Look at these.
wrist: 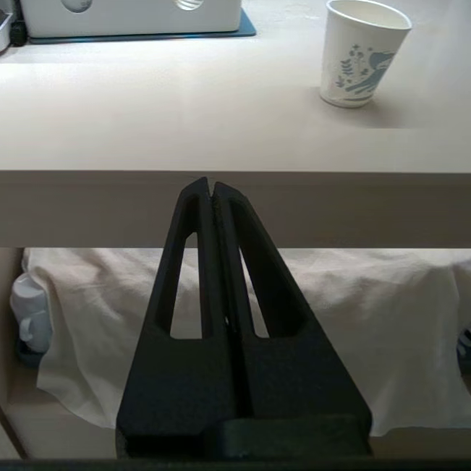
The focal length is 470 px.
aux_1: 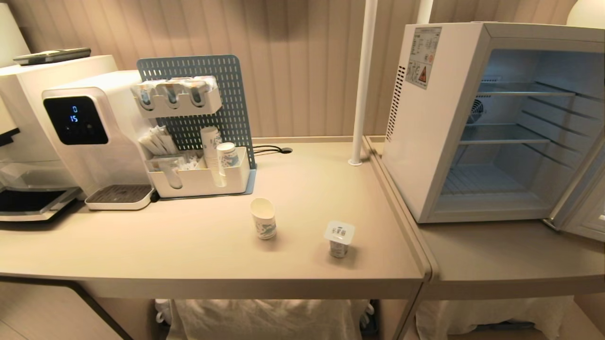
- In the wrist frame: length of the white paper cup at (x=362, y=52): 101 millimetres.
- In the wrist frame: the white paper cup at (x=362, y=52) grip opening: 66 millimetres.
